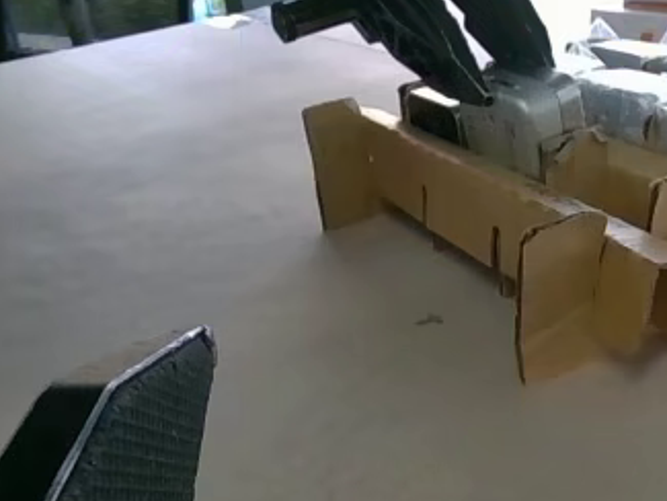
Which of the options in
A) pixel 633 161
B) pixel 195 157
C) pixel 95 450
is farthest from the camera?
pixel 195 157

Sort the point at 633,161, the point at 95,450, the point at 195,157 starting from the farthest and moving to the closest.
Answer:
the point at 195,157, the point at 633,161, the point at 95,450

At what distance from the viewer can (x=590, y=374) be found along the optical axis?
0.227 meters

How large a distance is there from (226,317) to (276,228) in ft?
0.237

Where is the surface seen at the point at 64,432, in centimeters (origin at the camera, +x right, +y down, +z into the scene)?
(-2.3, 1.5, 7.0)

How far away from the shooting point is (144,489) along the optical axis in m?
0.079

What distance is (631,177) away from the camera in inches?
10.52

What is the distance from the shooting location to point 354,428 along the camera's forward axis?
22.0 centimetres

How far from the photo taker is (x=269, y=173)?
41.1cm

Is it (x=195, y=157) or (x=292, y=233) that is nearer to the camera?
(x=292, y=233)

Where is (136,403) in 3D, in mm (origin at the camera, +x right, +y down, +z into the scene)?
(-19, 15, 78)

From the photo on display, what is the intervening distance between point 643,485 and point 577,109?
0.518 feet

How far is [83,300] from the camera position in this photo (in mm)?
316

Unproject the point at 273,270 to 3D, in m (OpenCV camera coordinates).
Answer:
(-0.022, 0.008, 0.317)

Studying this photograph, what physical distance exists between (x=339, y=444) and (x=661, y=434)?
0.085 m

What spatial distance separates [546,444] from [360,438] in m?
0.050

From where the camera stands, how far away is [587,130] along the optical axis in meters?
0.287

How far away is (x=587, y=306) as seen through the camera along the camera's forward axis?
0.233 meters

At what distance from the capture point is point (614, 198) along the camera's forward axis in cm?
27.5

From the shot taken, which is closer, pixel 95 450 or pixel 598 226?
pixel 95 450

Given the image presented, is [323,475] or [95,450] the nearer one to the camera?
[95,450]

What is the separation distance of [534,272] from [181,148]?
28.5cm

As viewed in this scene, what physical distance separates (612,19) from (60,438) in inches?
21.89
